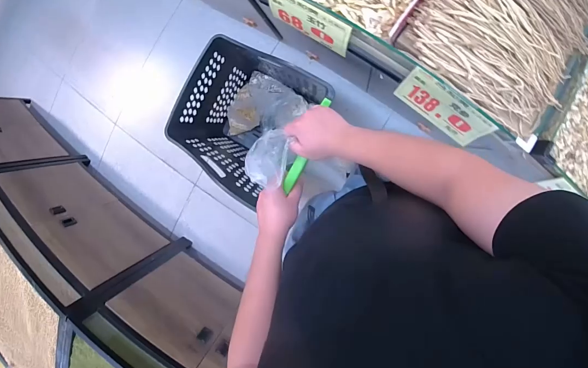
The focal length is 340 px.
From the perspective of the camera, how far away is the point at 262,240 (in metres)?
0.567

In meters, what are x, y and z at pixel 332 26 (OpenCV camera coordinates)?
(0.073, -0.324, 0.639)

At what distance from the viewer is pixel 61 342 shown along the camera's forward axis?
0.724m

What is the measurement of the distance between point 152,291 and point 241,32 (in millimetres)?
1142

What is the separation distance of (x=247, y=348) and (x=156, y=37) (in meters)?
1.593

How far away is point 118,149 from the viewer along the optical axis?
1.677 meters

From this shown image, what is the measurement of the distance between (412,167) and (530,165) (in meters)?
0.425

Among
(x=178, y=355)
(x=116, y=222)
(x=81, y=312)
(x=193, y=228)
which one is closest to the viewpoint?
(x=81, y=312)

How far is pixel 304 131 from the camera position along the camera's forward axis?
589 mm

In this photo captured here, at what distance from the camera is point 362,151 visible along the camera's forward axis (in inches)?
20.31

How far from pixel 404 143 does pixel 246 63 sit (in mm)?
994

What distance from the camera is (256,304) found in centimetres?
48.1

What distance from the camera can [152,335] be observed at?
0.884 meters

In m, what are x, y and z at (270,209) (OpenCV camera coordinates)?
(-0.041, 0.044, 0.591)

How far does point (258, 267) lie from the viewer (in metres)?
0.528

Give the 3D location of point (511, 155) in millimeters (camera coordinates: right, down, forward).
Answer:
(468, -62, 620)

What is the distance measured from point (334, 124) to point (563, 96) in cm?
56.6

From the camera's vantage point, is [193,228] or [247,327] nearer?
[247,327]

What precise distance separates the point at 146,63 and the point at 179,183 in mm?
669

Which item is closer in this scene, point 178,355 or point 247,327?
point 247,327

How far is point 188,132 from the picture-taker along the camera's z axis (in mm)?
1123

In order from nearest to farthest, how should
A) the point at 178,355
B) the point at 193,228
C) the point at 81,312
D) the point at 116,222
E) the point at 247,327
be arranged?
the point at 247,327, the point at 81,312, the point at 178,355, the point at 116,222, the point at 193,228
